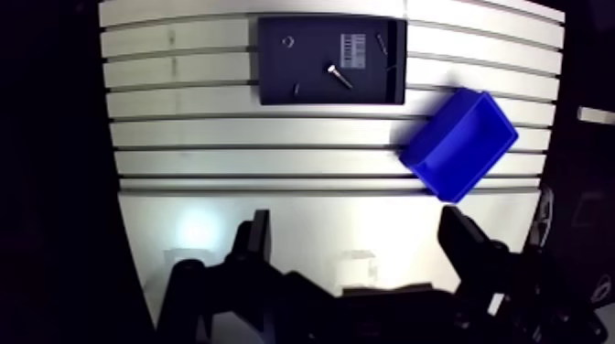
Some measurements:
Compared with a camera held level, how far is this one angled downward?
69°
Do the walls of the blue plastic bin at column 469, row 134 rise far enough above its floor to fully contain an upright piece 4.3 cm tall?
yes
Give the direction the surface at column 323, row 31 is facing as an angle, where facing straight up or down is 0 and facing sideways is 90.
2°
